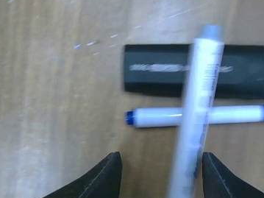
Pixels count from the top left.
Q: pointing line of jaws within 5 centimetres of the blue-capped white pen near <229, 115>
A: Yes.
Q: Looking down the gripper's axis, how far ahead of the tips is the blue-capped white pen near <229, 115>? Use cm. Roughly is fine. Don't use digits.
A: Two centimetres.
